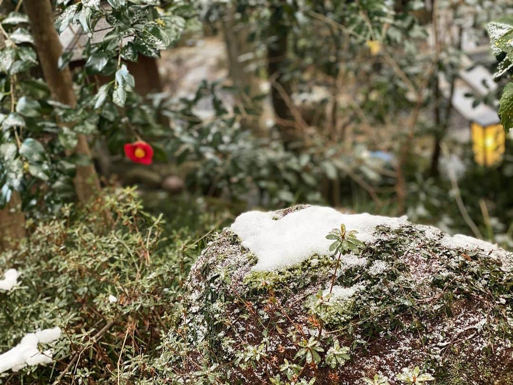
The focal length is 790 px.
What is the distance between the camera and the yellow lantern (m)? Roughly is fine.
roughly 4.2 metres

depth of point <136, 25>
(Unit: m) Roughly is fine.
roughly 2.0 metres

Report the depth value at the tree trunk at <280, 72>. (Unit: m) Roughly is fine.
roughly 4.0 metres

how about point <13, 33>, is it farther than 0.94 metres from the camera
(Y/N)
Y

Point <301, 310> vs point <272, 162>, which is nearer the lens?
point <301, 310>

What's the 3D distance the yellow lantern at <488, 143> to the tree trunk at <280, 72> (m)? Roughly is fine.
roughly 1.2 metres

